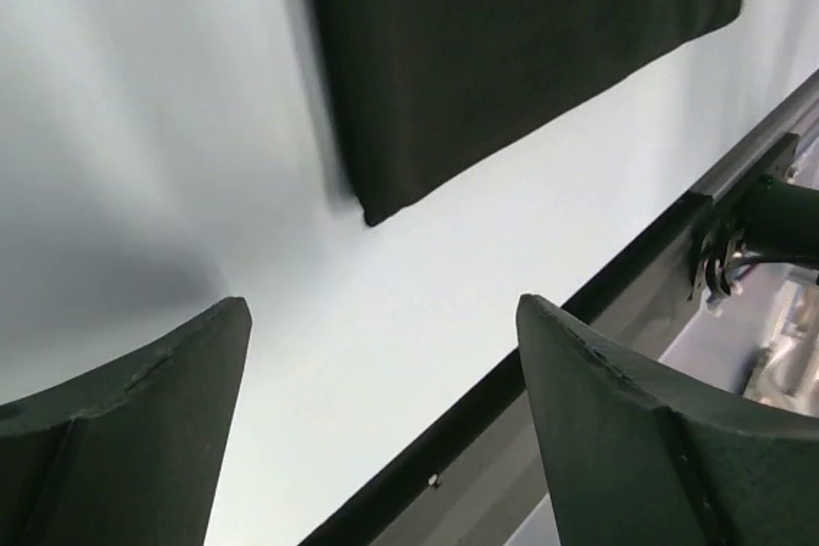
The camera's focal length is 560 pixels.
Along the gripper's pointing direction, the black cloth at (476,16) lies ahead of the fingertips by 80 mm.
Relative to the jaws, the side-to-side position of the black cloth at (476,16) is 31 mm right.
